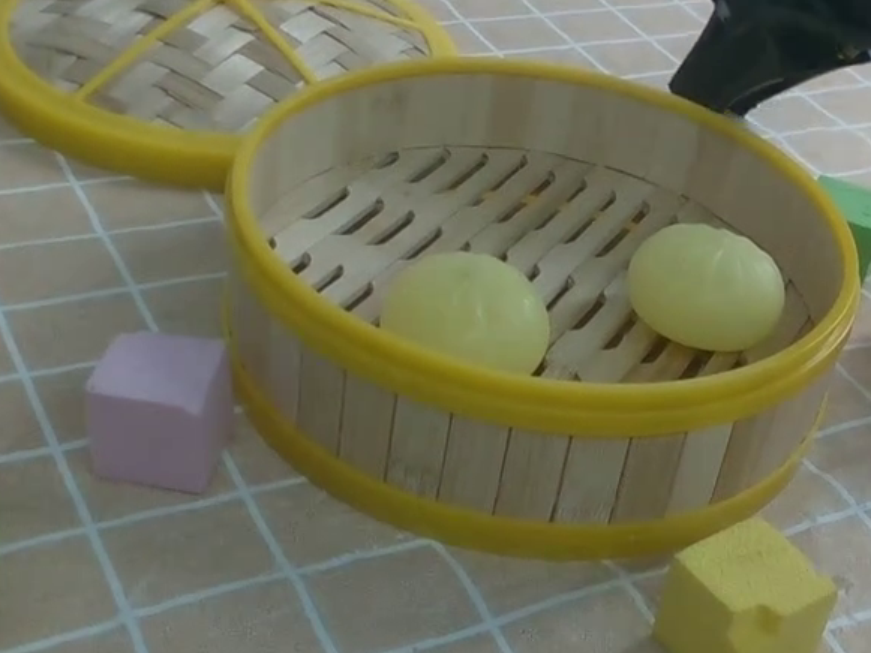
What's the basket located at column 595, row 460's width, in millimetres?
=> 201
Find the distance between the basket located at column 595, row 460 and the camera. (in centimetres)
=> 41.0
